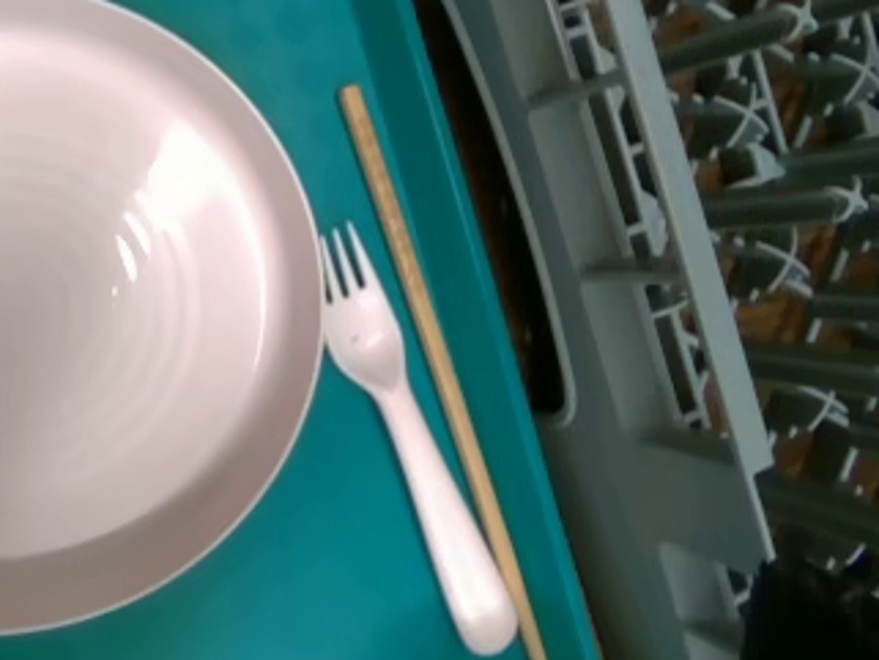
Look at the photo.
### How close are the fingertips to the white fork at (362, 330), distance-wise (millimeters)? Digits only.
198

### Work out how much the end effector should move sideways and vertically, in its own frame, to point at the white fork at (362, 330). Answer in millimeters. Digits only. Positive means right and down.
[+13, +72]

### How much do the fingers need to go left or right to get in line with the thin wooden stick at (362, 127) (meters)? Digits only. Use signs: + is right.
+0.013

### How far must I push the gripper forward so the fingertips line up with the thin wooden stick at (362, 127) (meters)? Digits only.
0.213

